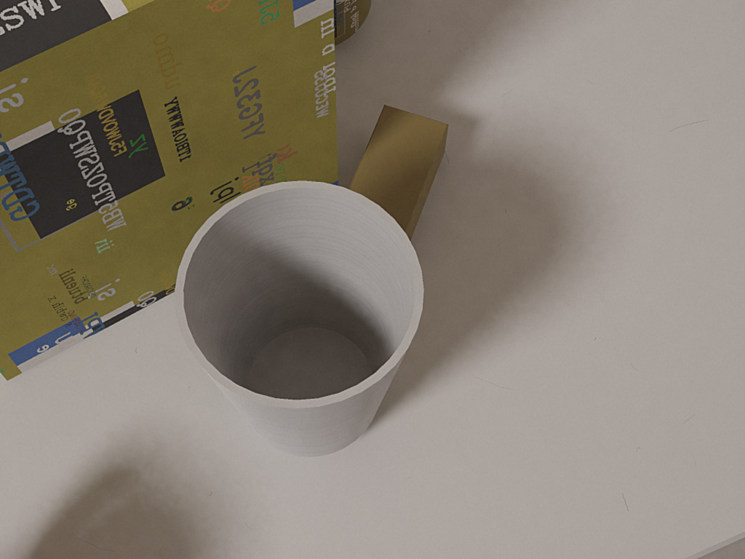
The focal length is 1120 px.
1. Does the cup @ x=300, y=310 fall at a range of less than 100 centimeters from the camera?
yep
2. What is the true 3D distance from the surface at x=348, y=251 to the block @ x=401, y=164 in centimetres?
8.6 centimeters
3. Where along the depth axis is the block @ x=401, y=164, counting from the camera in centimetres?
52.2 centimeters
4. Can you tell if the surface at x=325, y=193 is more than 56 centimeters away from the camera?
nope
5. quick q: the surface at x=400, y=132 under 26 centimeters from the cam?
nope
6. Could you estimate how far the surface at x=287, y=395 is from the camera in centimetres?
49.8 centimeters
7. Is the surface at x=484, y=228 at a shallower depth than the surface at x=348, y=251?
nope
